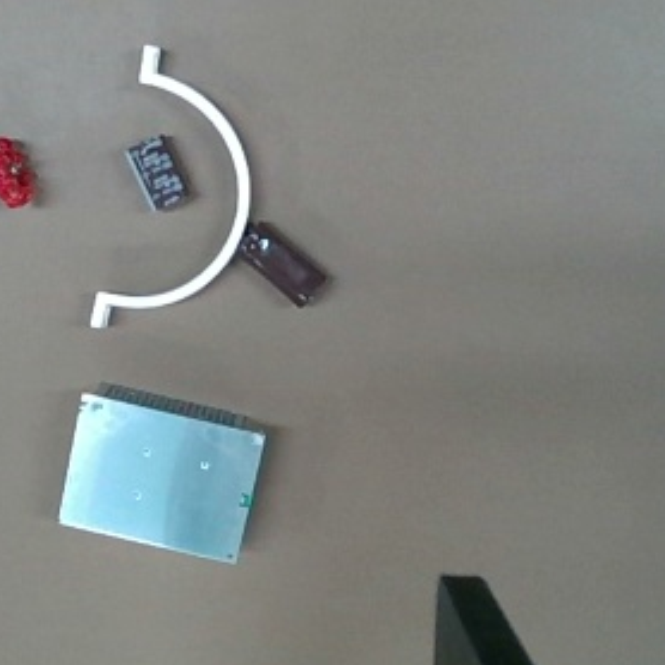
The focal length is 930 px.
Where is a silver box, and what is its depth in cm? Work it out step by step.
Pixel: (161, 467)
Edges: (72, 451), (251, 492)
Size in the image = √((251 − 72)² + (492 − 451)²) = 184 px
Real size ≈ 12.8 cm
Distance = focal length × real size ÷ size in the image = 930 × 12.8 ÷ 184 = 64.7 cm
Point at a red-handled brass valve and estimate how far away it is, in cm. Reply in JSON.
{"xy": [3, 175], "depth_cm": 62.1}
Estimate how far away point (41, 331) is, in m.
0.678
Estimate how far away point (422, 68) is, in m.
0.635
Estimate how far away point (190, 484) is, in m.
0.646
